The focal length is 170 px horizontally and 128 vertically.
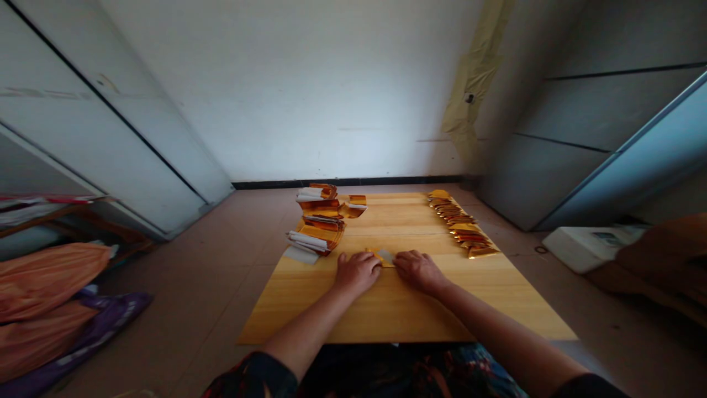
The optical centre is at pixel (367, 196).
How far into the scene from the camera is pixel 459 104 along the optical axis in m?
1.284

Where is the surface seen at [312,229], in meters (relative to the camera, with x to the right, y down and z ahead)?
(-0.169, 0.135, 0.539)

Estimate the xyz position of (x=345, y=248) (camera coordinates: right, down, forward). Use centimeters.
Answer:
(-6.2, 19.4, 49.5)

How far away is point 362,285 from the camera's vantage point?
34.6 centimetres

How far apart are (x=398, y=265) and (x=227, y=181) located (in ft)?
6.571

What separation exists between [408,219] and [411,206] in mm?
96

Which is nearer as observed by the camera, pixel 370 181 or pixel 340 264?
pixel 340 264

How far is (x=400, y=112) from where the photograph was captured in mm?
1323

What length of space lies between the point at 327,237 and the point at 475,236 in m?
0.441

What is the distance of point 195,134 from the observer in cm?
135.4

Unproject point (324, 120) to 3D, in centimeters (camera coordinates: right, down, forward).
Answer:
(-32.6, -78.0, 133.9)

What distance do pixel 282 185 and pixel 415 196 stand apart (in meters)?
1.534

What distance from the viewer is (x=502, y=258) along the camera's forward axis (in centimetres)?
45.1

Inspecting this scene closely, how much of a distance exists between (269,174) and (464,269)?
6.008 ft

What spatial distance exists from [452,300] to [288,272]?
36.9 cm

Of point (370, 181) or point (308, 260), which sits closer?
point (308, 260)

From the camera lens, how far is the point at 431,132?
1489 mm

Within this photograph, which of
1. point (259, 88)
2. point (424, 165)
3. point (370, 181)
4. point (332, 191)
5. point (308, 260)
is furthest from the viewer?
point (370, 181)

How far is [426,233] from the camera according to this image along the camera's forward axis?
0.543m

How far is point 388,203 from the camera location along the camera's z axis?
72.1cm

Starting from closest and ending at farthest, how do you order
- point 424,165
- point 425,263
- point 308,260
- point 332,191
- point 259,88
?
point 425,263 → point 308,260 → point 332,191 → point 259,88 → point 424,165

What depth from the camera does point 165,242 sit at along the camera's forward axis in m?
1.246

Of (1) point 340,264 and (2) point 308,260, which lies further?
(2) point 308,260
